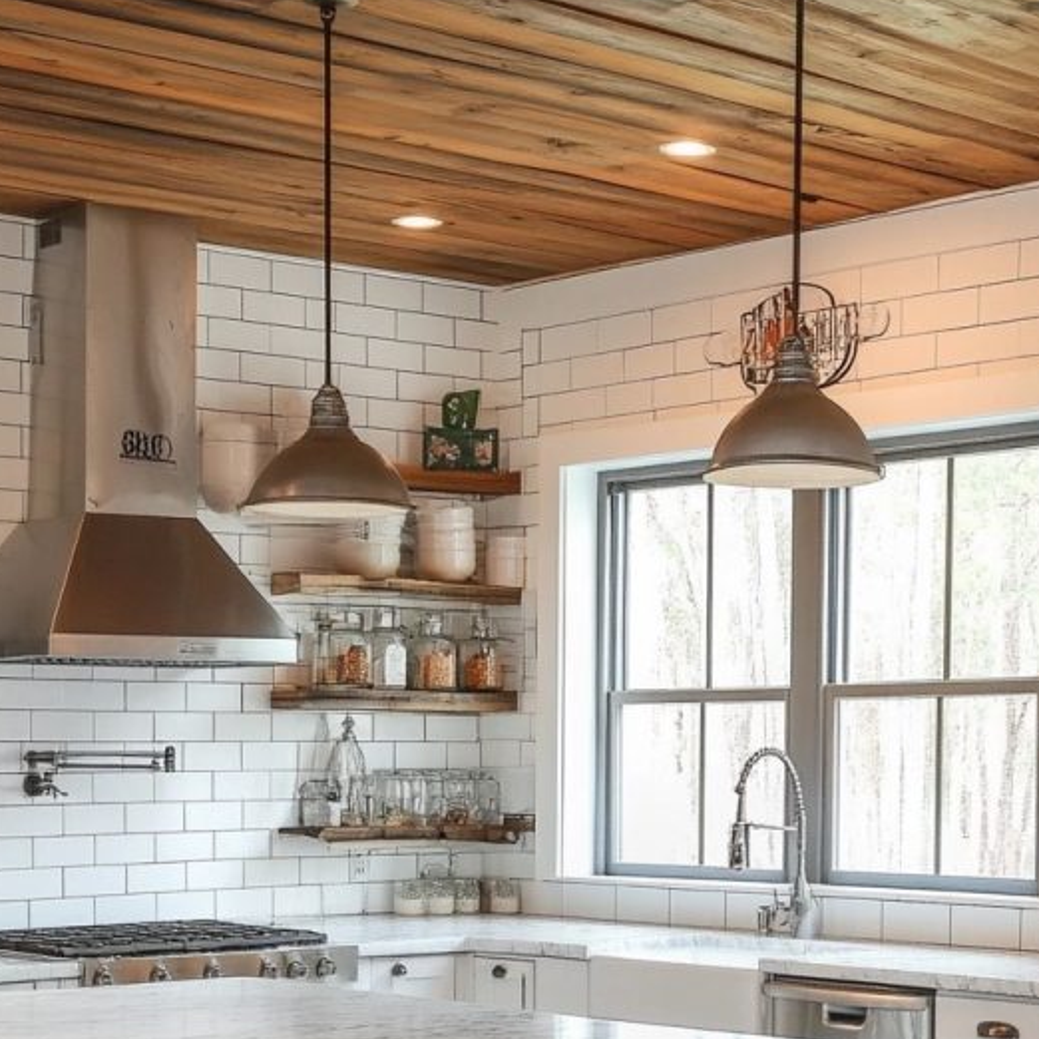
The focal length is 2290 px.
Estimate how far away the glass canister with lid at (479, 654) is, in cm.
766.0
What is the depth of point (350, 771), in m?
7.496
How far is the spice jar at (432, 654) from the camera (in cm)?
753.5
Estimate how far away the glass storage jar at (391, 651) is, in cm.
741.0
